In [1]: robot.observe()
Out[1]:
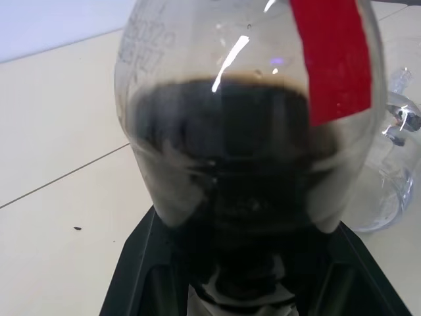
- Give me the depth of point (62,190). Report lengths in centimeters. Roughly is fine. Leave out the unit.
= 21
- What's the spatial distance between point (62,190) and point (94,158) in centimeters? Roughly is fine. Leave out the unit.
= 4
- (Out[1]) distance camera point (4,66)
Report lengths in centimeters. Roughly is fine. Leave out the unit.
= 45
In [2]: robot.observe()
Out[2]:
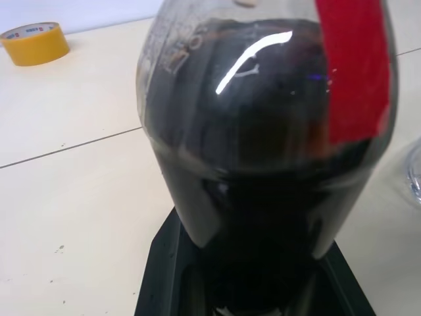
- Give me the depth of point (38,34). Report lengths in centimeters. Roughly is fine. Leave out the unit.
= 37
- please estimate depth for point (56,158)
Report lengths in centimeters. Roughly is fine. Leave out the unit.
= 22
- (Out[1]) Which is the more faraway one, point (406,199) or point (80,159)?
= point (80,159)
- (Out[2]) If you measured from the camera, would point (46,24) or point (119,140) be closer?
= point (119,140)
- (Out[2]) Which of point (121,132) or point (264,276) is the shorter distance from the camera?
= point (264,276)
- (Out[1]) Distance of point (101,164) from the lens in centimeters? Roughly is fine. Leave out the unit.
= 23
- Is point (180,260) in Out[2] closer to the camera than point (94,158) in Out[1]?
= yes
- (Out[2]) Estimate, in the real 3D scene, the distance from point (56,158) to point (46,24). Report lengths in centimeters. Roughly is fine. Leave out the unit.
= 32
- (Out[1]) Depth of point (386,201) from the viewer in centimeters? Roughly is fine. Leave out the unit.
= 17
